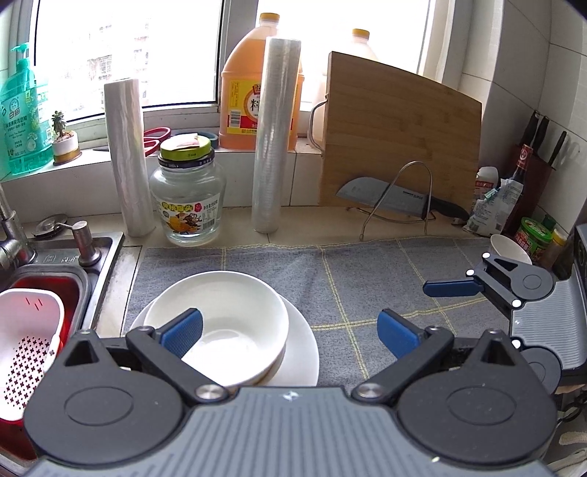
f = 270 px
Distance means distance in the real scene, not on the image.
the spot at x=514, y=191 → the spot at x=237, y=254 length	63 centimeters
the spot at x=323, y=100 → the spot at x=194, y=400 length	45 centimeters
the spot at x=436, y=123 → the spot at x=358, y=254 length	29 centimeters
the spot at x=514, y=191 distance to camera	48 centimeters
